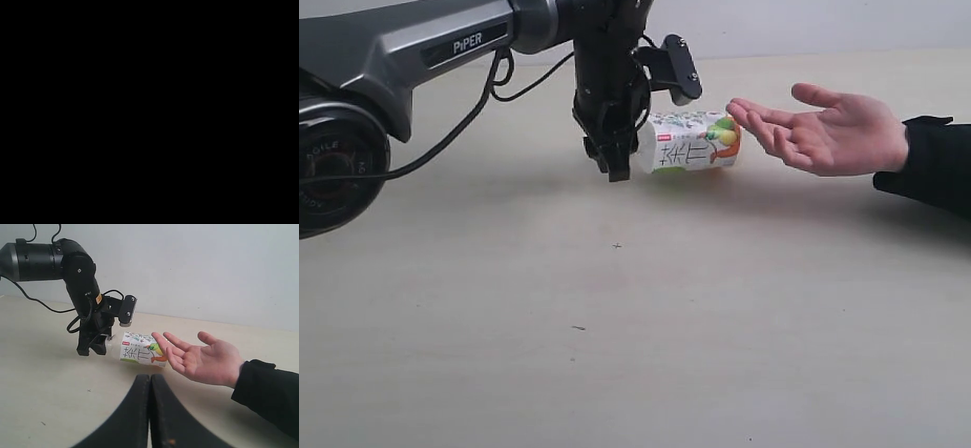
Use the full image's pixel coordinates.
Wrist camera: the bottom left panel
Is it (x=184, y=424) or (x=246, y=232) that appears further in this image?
(x=246, y=232)

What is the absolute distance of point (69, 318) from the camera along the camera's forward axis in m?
0.79

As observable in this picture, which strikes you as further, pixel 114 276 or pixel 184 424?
pixel 114 276

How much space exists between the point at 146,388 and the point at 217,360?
309 mm

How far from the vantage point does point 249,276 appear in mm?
634

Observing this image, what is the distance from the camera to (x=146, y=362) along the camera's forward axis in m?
0.51

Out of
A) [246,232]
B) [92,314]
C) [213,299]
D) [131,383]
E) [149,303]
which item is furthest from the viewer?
[149,303]

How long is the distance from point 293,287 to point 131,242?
463 mm

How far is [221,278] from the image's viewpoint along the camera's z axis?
66.0cm

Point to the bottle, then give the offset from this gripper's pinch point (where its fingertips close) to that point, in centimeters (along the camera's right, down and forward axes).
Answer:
[137,352], offset (-2.5, 2.2, 37.8)

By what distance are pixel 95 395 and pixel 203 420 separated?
22.5 centimetres

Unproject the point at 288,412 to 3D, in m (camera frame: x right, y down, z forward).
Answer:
(0.190, 0.116, 0.316)

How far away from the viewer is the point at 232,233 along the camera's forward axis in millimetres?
591

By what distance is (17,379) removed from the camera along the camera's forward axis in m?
0.55

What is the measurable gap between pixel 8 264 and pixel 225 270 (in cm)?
52.3

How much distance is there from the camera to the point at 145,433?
70 mm

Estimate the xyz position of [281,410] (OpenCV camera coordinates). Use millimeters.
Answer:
(184, 117, 323)

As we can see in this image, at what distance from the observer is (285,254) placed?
579 mm
